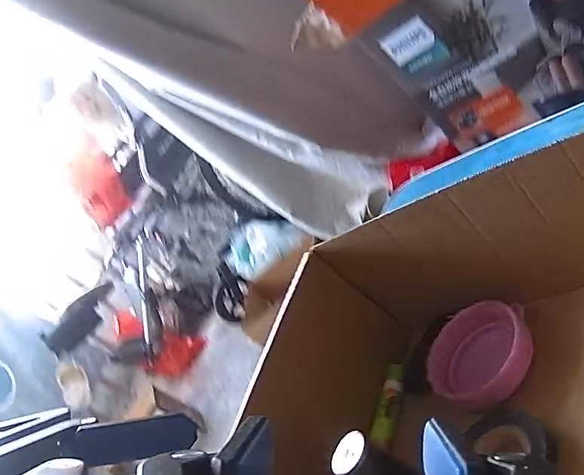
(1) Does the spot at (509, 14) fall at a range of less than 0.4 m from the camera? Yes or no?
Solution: No.
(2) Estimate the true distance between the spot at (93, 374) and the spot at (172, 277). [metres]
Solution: 0.64 m.
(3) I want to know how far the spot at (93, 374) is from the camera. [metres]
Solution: 2.33 m.
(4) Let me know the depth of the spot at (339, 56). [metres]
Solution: 1.50 m.
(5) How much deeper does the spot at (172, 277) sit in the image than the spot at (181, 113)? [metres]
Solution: 0.63 m.
